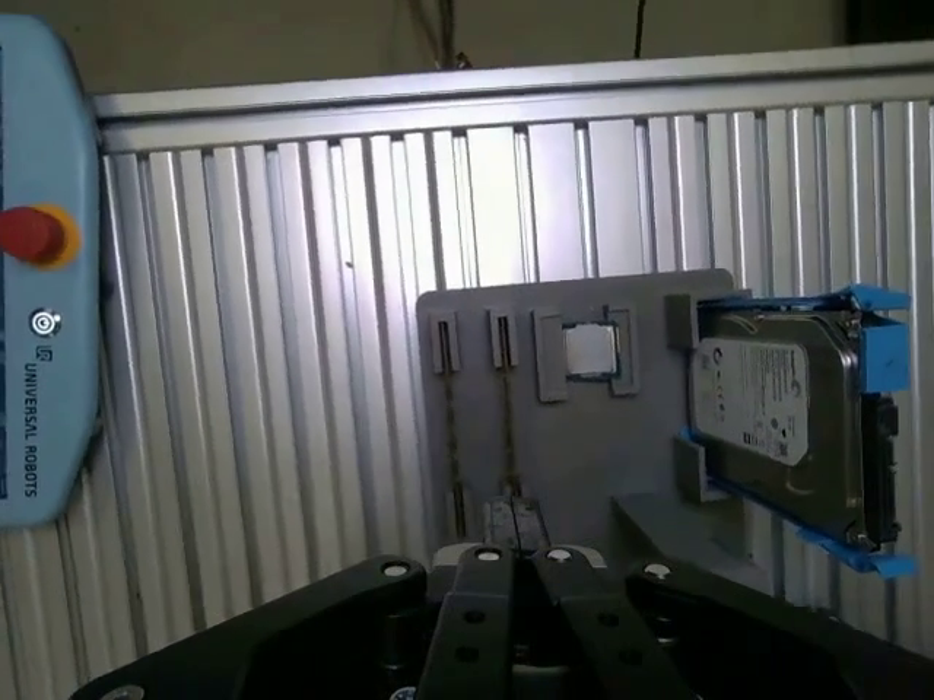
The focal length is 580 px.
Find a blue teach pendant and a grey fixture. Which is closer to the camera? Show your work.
Blue teach pendant: pixel (44, 292), depth ≈ 32.9 cm
Grey fixture: pixel (642, 467), depth ≈ 37.8 cm
Depths: 32.9 < 37.8
Answer: blue teach pendant
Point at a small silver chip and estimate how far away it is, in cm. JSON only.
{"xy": [587, 352], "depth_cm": 36.3}
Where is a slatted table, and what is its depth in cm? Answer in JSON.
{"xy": [264, 366], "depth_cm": 37.2}
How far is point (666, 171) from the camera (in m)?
0.37
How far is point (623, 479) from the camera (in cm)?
37.8
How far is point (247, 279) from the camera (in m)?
0.37
